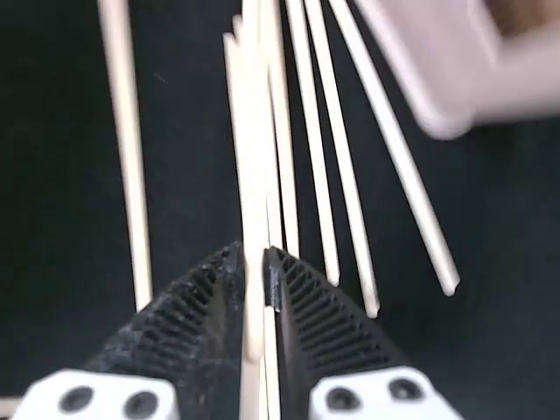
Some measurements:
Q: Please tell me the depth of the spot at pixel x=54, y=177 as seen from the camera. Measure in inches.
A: It's about 6.4 inches away.
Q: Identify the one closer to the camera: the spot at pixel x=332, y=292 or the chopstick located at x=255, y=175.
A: The closer one is the spot at pixel x=332, y=292.
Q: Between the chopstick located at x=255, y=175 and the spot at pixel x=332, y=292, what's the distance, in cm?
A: I get 8.2 centimetres.
